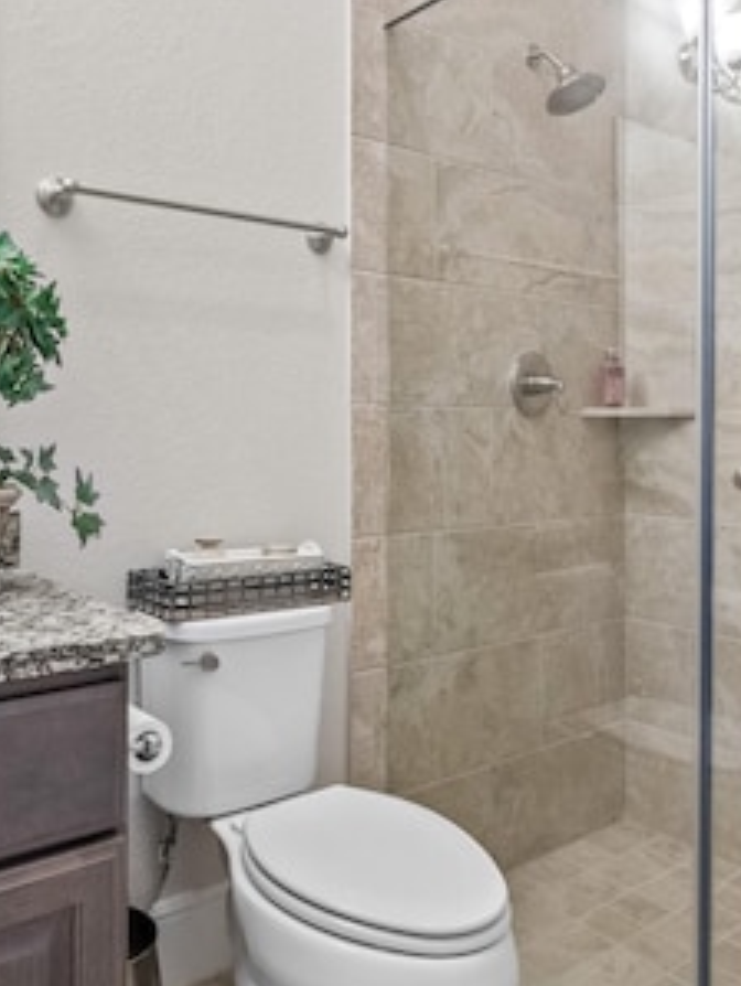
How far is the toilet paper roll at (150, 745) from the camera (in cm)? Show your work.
Edges: (141, 708), (141, 776)
True size ≈ 10.1 cm
Size in the image = 776 − 708 = 68 px
Focal length ≈ 930 px
Distance from the camera = focal length × true size / size in the image = 930 × 10.1 / 68 = 138.1 cm
